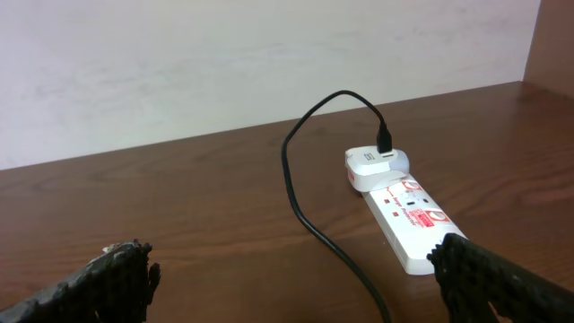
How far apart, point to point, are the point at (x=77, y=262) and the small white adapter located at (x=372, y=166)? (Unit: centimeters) around 37.6 cm
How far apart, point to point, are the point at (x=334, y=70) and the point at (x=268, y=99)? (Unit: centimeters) around 14.8 cm
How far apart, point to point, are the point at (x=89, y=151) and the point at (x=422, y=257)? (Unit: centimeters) around 66.8 cm
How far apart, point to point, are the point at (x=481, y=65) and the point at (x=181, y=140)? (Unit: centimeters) around 66.0 cm
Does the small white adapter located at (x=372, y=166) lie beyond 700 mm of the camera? nope
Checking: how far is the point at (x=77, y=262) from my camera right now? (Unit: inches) around 13.9 in
